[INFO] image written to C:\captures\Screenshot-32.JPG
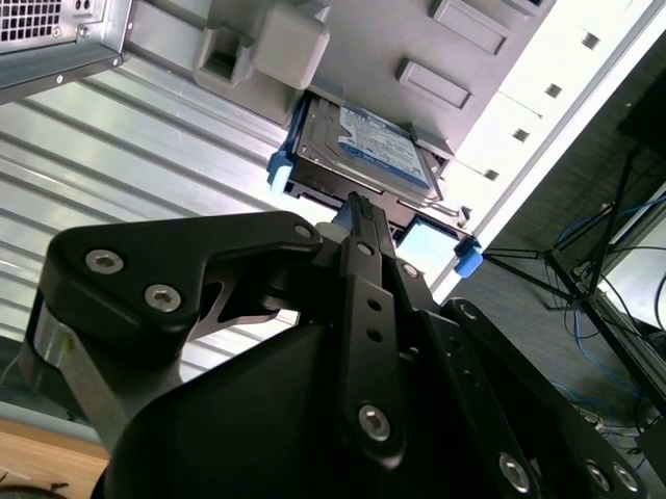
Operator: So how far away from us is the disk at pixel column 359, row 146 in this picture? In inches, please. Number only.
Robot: 9.4
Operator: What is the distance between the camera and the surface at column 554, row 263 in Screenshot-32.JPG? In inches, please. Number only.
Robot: 46.5
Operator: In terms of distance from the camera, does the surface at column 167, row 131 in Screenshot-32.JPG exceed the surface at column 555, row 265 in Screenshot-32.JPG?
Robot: no
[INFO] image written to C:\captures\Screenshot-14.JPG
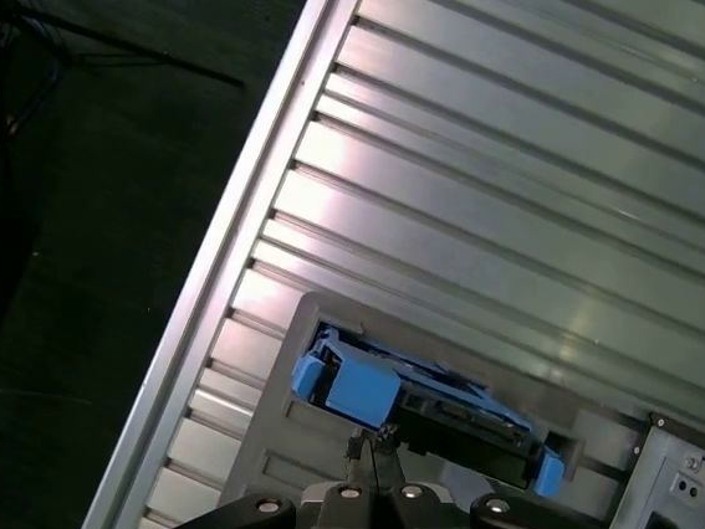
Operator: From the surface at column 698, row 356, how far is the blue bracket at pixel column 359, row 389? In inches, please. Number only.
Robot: 11.8
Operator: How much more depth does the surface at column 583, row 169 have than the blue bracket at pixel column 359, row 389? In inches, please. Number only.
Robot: 6.4
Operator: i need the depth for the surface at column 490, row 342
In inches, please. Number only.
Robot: 14.2
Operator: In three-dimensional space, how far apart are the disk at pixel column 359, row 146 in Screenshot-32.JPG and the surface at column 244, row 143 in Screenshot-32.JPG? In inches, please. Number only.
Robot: 5.7
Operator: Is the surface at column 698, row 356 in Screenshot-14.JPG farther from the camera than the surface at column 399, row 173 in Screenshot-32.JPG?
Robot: yes
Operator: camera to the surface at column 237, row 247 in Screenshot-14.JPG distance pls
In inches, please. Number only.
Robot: 14.1
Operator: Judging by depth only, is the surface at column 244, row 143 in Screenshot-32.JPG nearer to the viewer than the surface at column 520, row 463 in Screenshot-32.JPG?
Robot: no
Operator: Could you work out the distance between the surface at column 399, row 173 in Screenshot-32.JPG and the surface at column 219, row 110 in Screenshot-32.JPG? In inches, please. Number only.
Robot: 7.1
